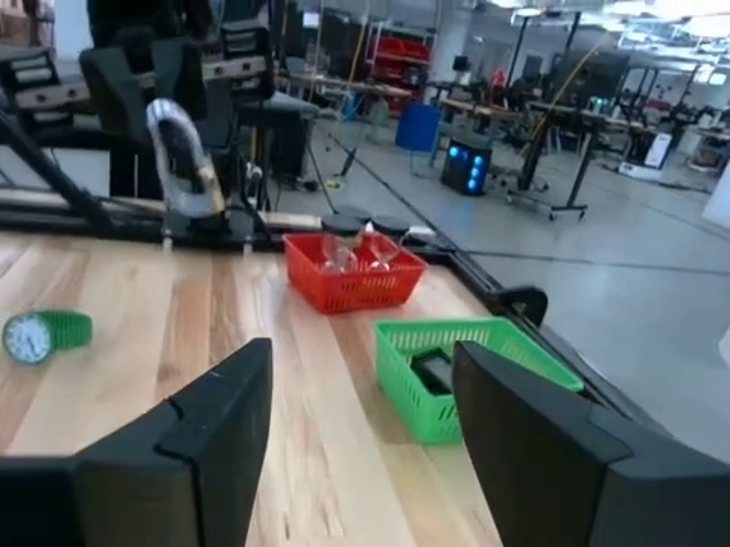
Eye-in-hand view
Depth reading at point x=422, y=237? Use a full sentence.
Answer: The depth at point x=422, y=237 is 0.83 m.
closer to camera: point x=140, y=388 or point x=505, y=53? Use a full sentence.
Answer: Looking at point x=140, y=388 and point x=505, y=53, the camera sits closer to point x=140, y=388.
How much distance separates the camera from point x=498, y=28? Use a full sentence.
Answer: Point x=498, y=28 lies at roughly 4.96 m from the camera.
Depth reading at point x=402, y=154? Use a full sentence.
Answer: Looking through the camera, point x=402, y=154 is about 5.86 m away.
Find the depth of point x=669, y=292. Use a full sentence.
Answer: In camera coordinates, point x=669, y=292 has a depth of 3.66 m.
Say how far point x=140, y=388 is from point x=402, y=154. Use a full sentence.
Answer: The segment joining point x=140, y=388 and point x=402, y=154 has a length of 5.70 m.
I want to know how far point x=729, y=251 is from the camera. Use a full sentence.
Answer: From where the picture was taken, point x=729, y=251 is about 4.88 m away.
